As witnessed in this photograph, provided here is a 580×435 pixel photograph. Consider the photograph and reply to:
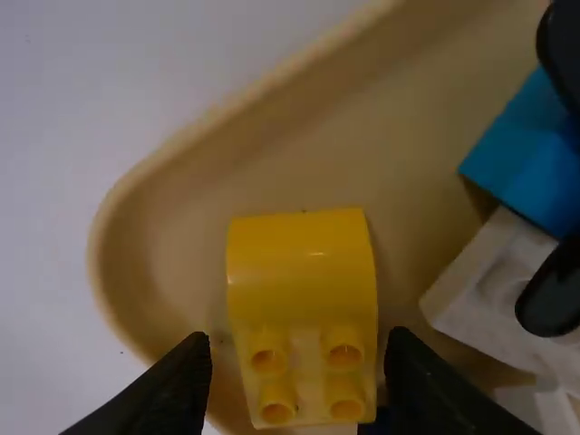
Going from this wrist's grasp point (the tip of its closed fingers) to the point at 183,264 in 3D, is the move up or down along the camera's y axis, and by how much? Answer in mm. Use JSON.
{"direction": "up", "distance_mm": 23}

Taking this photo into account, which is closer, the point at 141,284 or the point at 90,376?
the point at 141,284

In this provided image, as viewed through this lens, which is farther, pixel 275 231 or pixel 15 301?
pixel 15 301

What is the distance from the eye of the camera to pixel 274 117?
0.081 m

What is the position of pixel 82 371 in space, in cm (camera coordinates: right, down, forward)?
(-6.9, 4.8, 11.3)

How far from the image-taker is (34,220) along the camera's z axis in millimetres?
91

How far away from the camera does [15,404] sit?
118 mm

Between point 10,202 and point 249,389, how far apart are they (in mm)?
76

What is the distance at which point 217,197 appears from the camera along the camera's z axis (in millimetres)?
88

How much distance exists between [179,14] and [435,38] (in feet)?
0.180

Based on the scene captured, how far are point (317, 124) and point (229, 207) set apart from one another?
0.030m

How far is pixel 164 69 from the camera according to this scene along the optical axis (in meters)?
0.078

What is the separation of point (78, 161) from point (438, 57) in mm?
88

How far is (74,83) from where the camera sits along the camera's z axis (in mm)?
78

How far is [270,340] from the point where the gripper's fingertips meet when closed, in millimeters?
21

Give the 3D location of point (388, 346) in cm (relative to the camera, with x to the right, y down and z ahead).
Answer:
(2.4, 3.3, 9.4)

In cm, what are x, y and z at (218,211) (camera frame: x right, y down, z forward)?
(-2.0, -0.2, 9.0)

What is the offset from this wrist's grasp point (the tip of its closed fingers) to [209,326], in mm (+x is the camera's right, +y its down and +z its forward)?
(-26, -4, 8)

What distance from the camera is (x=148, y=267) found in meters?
0.094

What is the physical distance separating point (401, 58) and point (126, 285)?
0.282 ft

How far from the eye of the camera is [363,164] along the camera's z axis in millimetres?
86

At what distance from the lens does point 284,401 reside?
8.1 centimetres

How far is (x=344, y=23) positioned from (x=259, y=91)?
2.2 cm

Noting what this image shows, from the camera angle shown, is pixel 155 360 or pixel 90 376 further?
pixel 90 376

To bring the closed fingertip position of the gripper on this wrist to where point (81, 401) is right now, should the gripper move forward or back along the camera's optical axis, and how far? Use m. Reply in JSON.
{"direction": "forward", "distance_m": 0.024}
